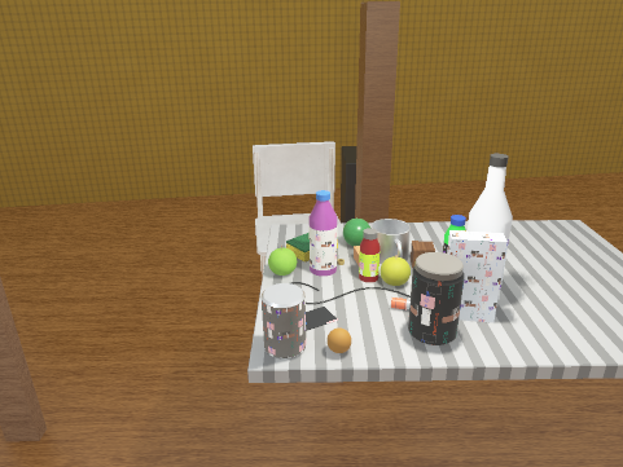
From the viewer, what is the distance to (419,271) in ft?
2.72

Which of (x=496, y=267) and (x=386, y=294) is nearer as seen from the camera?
(x=496, y=267)

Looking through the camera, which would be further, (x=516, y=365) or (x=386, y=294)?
(x=386, y=294)

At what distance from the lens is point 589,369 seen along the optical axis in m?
0.82

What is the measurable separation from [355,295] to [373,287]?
1.85 inches

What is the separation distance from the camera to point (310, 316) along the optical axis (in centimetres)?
94.7

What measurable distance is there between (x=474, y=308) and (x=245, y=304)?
6.211ft

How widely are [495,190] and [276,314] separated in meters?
0.45

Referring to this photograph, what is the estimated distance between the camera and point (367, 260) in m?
1.04

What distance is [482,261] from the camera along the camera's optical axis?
874 mm

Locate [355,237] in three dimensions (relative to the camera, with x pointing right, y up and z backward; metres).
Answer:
(0.106, -0.010, -1.177)

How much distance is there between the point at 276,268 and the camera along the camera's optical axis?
1.06m

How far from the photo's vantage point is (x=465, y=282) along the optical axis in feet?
2.94

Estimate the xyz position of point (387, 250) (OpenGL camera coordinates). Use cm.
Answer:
(17.4, -3.8, -111.4)

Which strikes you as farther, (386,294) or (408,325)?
(386,294)

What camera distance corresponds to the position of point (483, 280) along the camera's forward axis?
889 millimetres

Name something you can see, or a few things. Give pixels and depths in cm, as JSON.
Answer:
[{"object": "bottle", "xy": [369, 256], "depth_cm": 103.3}, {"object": "jar", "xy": [435, 298], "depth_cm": 81.9}, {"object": "can", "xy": [284, 320], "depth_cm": 79.7}, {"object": "ball", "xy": [339, 340], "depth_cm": 82.4}]

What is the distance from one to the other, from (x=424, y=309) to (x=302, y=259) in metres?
0.38
